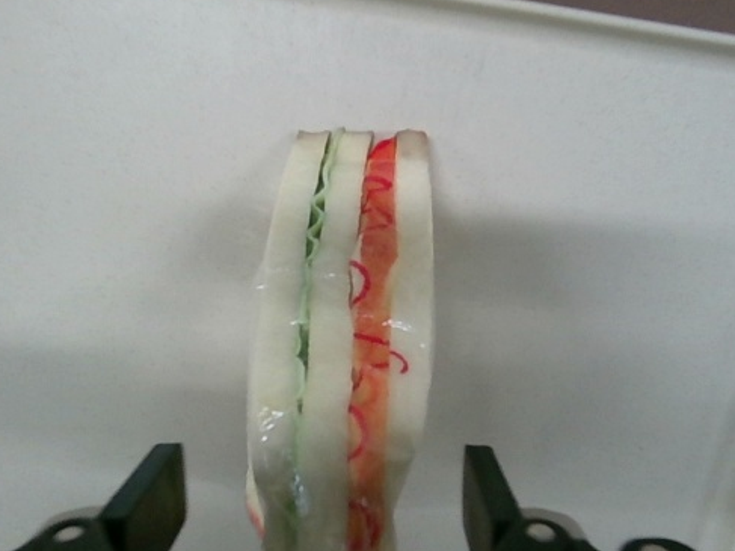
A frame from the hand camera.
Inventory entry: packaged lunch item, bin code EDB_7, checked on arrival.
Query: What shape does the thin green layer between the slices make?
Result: It has a wavy, ruffled edge that runs down between the pale slices.
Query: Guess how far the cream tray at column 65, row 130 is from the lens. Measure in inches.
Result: 8.1 inches.
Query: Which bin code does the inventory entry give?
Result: EDB_7
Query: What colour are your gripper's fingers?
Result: Black
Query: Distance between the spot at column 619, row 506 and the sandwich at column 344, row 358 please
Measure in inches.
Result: 7.0 inches.
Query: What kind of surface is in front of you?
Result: It is a plain, pale surface with a raised edge, like a tray or shallow bin.
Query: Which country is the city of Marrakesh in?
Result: Marrakesh is in Morocco.
